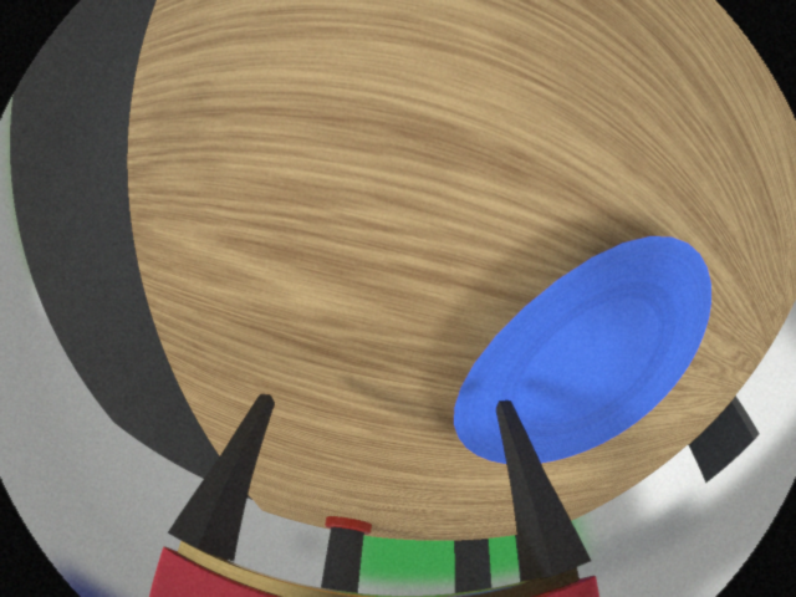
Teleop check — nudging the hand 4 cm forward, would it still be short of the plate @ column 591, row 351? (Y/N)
N
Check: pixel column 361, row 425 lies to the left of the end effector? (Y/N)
Y
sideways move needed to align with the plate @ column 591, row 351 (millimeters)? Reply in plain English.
The horizontal offset in the image from the tool tip to the plate @ column 591, row 351 is 121 mm right.
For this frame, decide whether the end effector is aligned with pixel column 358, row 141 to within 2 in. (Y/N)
N
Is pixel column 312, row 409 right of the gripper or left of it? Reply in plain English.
Measured against the claw, pixel column 312, row 409 lies left.
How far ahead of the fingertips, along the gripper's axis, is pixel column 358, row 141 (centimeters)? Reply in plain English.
Projected onto the approach axis, the distance from the fingertips to pixel column 358, row 141 comes to 3.1 cm.
